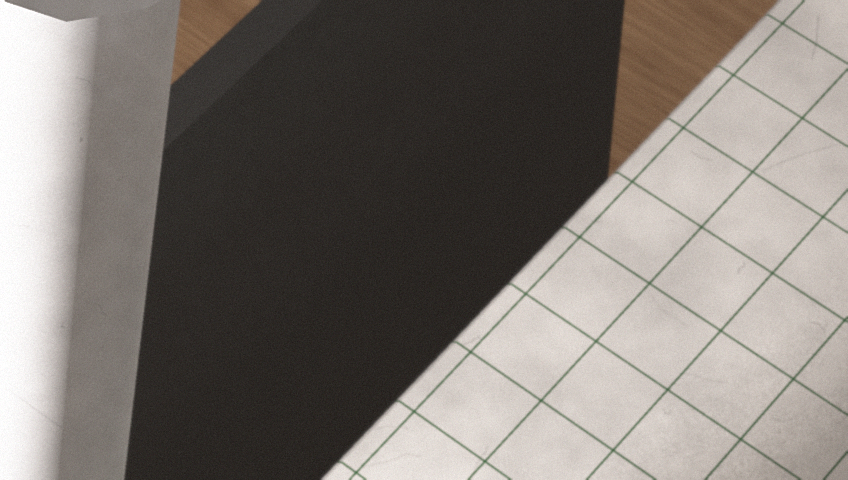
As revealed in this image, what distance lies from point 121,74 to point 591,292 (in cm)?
70.9

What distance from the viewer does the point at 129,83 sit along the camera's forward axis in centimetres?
67.1

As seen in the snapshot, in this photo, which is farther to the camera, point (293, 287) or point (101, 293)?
point (293, 287)

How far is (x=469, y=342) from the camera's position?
134.5 cm

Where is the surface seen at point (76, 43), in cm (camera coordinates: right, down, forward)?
(-7.3, -4.1, 65.0)

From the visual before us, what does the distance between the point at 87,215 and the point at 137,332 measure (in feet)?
0.24

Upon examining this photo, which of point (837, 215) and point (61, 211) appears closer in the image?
point (61, 211)

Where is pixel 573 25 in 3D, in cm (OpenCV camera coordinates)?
(7.6, -10.9, 157.5)

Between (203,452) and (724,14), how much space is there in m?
1.23

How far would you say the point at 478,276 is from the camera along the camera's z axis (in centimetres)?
166.5

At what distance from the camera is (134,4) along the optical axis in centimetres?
62.5

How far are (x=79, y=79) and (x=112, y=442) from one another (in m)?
0.15

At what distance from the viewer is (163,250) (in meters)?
1.33

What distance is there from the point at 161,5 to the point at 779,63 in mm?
799

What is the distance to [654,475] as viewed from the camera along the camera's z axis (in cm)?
130.9

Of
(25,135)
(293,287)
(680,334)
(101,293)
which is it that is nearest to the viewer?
(25,135)

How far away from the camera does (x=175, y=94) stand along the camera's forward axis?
4.238 ft

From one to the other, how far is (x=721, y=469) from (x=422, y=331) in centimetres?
35.8

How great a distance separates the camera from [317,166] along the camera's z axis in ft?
4.63

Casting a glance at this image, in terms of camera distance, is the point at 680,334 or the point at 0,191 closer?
the point at 0,191

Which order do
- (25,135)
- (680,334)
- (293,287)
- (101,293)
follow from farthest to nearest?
1. (293,287)
2. (680,334)
3. (101,293)
4. (25,135)

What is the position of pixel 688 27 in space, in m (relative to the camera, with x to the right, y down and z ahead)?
(0.224, -0.180, 2.624)

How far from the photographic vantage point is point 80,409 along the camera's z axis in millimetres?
758
